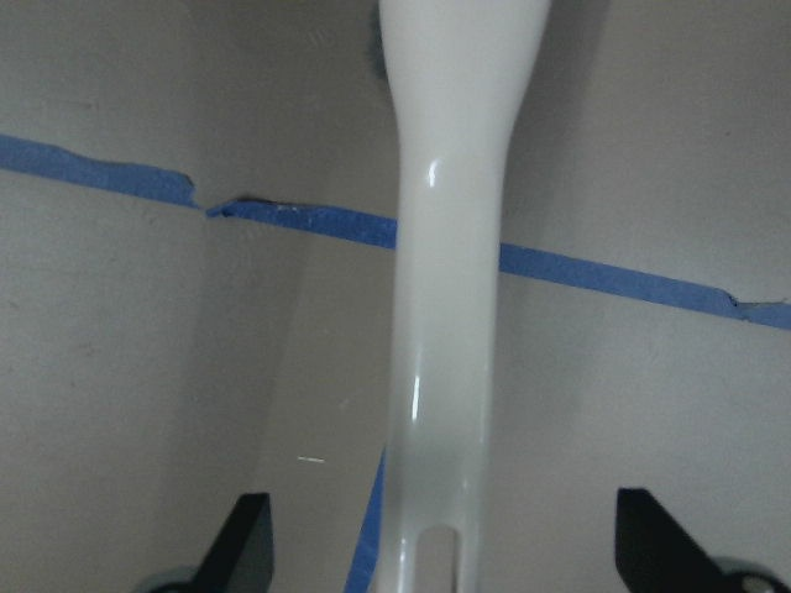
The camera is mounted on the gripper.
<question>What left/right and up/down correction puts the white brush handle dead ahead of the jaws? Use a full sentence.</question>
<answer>In its own frame, the gripper should go toward the white brush handle by 0 cm to the right and 12 cm up.</answer>
